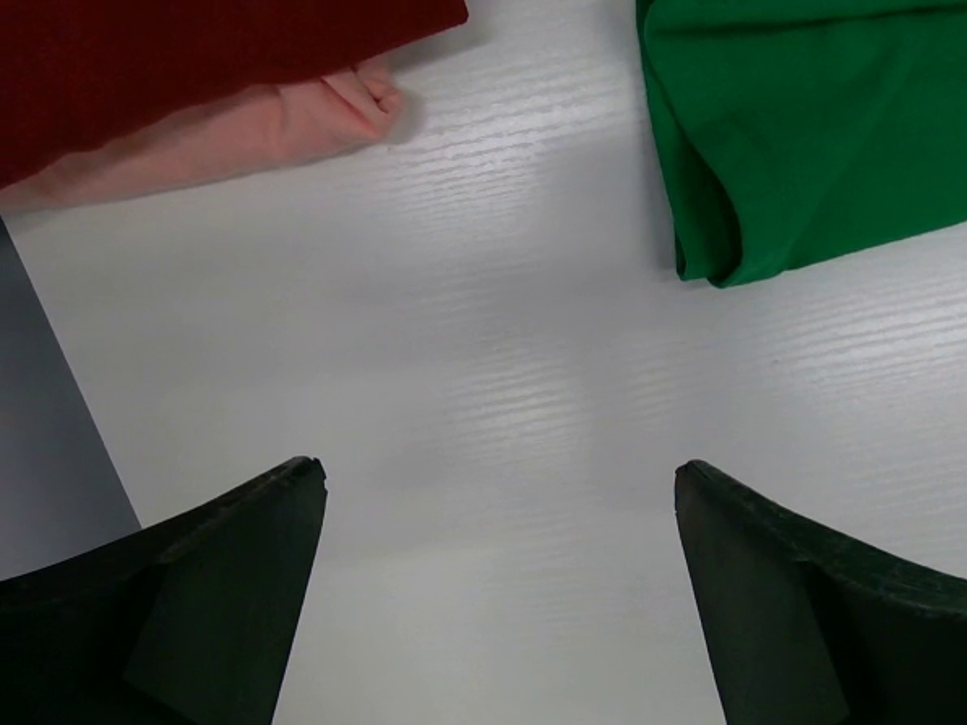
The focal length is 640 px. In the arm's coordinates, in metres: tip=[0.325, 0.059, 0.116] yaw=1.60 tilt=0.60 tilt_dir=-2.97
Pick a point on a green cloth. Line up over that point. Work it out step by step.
Green cloth: pixel (828, 128)
Spot straight below the gripper: (533, 364)
Offset right in the image ≈ 0.093 m
Offset up in the image ≈ 0.081 m
Image right, in the arm's axes = (cos(yaw), sin(yaw)) = (cos(1.60), sin(1.60)) = (-0.029, 1.000)
Image up, in the arm's axes = (-sin(yaw), cos(yaw)) = (-1.000, -0.029)
Move = offset right × image right + offset up × image up = 0.093 × (-0.029, 1.000) + 0.081 × (-1.000, -0.029) = (-0.084, 0.091) m
Target = tip + move = (0.325, 0.059) + (-0.084, 0.091) = (0.241, 0.150) m
Length of the move = √((-0.084)² + 0.091²) = 0.124 m
Lined up to begin with (within 0.02 m)? 0.124 ≥ 0.02, so no
